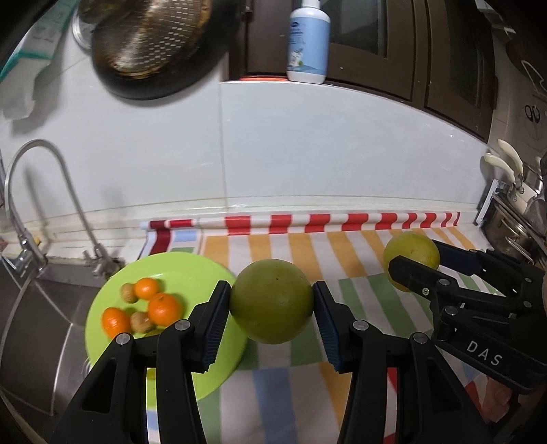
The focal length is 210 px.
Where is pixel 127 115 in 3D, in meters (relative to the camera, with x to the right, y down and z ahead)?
(-0.218, -0.178, 0.227)

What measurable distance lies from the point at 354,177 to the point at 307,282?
0.291 metres

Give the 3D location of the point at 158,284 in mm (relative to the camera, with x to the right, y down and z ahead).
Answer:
(-157, 73, 259)

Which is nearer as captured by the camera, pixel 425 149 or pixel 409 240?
pixel 409 240

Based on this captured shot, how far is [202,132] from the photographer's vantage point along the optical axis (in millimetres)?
269

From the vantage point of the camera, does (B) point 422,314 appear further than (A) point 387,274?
Yes

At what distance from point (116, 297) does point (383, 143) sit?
18.89 inches

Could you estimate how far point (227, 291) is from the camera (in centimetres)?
10.7

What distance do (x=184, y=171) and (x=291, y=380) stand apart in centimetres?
32.0

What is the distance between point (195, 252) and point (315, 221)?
20.7 centimetres

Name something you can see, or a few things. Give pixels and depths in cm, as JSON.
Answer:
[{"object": "green plate", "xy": [113, 290], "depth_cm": 22.8}, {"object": "green citrus", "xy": [272, 301], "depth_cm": 9.3}, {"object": "mandarins", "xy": [164, 307], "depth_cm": 19.9}]

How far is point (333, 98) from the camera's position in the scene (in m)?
0.252

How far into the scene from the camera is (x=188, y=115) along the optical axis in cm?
24.9

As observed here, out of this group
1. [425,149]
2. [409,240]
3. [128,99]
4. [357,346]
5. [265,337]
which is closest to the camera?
[357,346]

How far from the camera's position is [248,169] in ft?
1.032

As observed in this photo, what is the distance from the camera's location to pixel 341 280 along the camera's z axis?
11.20 inches

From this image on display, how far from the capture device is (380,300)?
254 millimetres

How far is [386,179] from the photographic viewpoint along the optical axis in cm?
34.4
